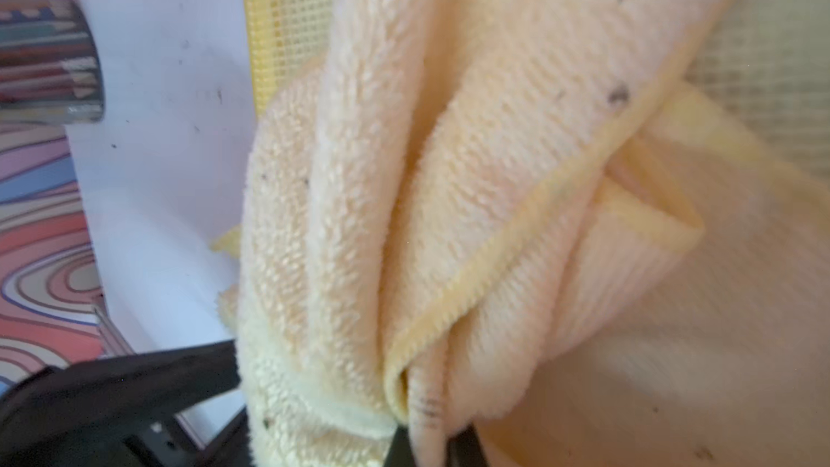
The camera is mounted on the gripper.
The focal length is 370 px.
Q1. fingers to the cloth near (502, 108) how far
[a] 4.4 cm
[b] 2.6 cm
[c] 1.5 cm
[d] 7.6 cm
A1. d

